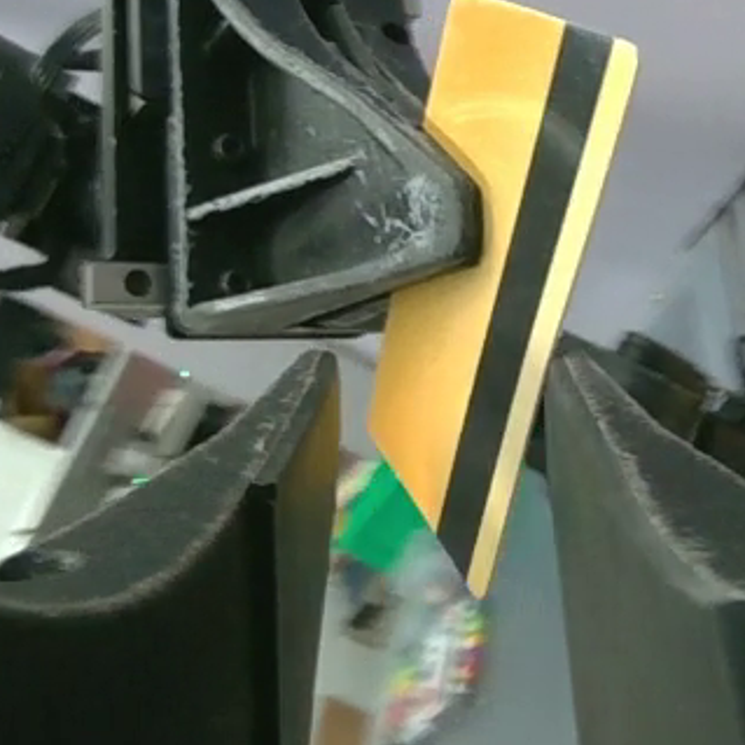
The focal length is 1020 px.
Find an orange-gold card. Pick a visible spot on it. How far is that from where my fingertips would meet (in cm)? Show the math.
Where the fingertips would meet: at (440, 365), depth ≈ 15.0 cm
Orange-gold card: at (531, 75), depth ≈ 15.3 cm
Ahead = object depth - fingertip depth = 15.3 - 15.0 = 0.3 cm
Right of the fingertips ≈ 1.4 cm
Down from the fingertips ≈ -4.3 cm
Straight-line distance = √(ahead² + right² + down²) = √(0.3² + 1.4² + (-4.3)²) = 4.5 cm
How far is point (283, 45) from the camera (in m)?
0.201
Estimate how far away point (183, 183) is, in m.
0.212
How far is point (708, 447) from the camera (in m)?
0.487
